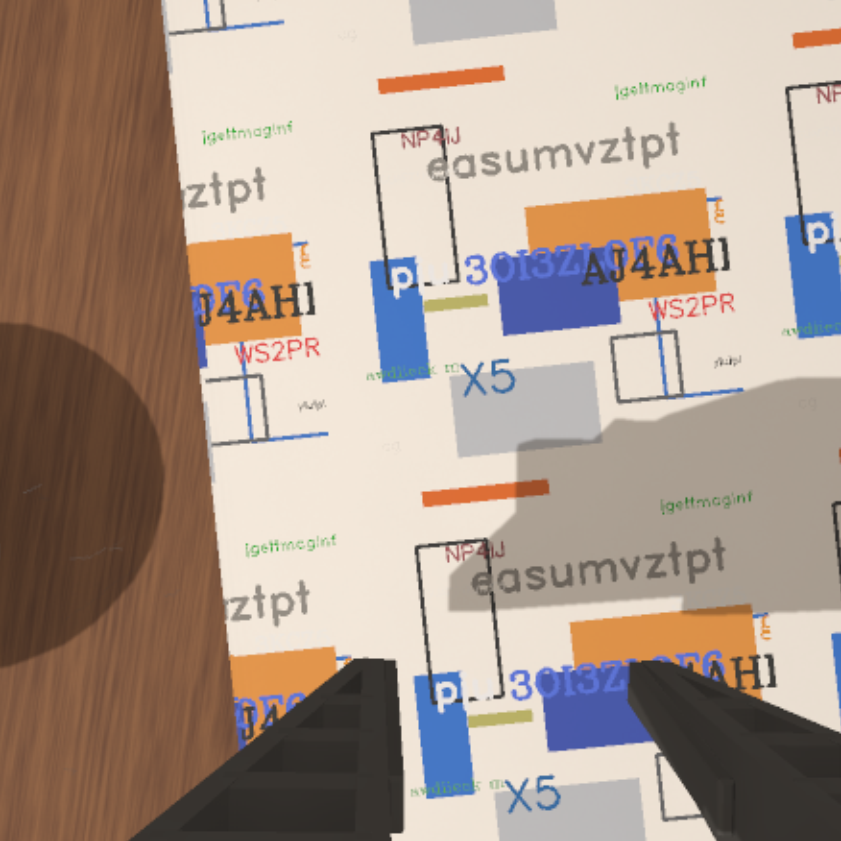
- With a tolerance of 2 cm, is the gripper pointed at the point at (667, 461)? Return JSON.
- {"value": false}
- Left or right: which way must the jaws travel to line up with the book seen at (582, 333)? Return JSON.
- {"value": "right"}
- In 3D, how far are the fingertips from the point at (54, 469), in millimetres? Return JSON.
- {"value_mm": 99}
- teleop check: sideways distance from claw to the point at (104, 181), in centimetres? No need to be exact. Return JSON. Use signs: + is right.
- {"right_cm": -8}
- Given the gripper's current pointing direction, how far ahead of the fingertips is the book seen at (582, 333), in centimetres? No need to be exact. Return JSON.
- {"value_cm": 3}
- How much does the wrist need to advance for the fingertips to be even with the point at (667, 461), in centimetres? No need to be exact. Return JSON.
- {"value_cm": 3}
